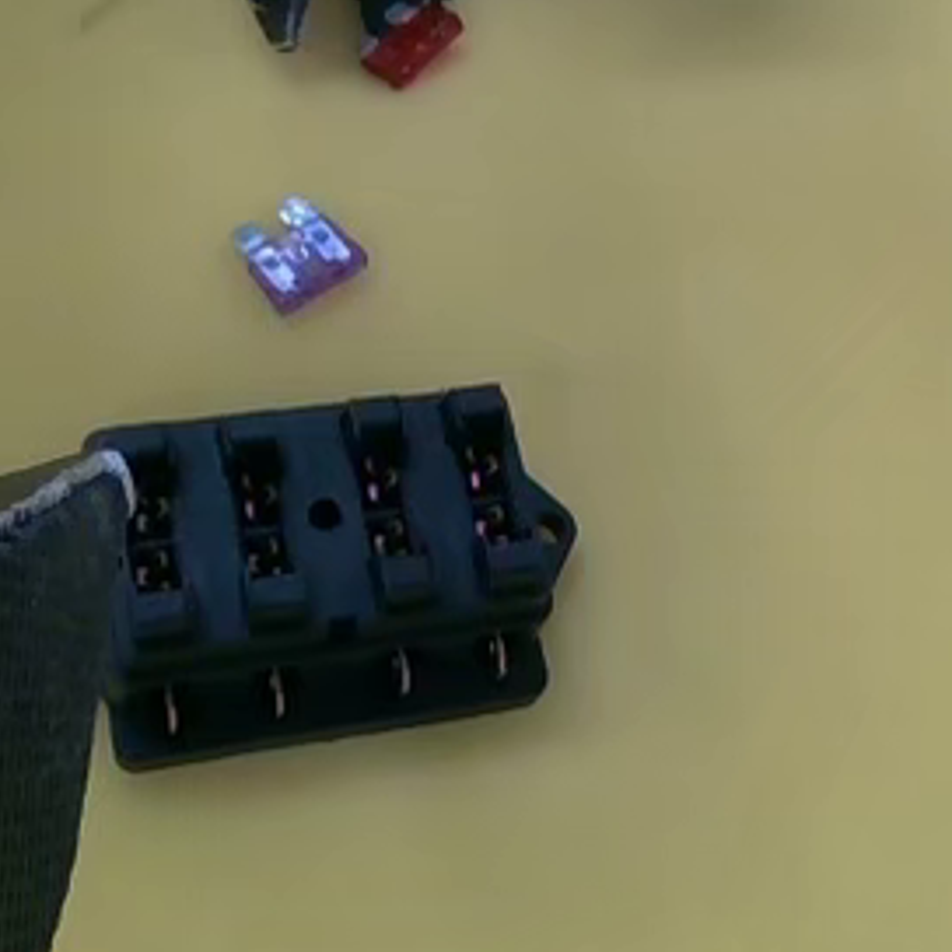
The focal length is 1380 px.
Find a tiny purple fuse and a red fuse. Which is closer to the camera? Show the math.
Tiny purple fuse: at (299, 264), depth ≈ 23.8 cm
Red fuse: at (421, 36), depth ≈ 26.4 cm
Depths: 23.8 < 26.4
Closer to the camera: tiny purple fuse
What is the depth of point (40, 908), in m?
0.083
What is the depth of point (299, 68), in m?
0.261
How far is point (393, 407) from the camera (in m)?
0.198
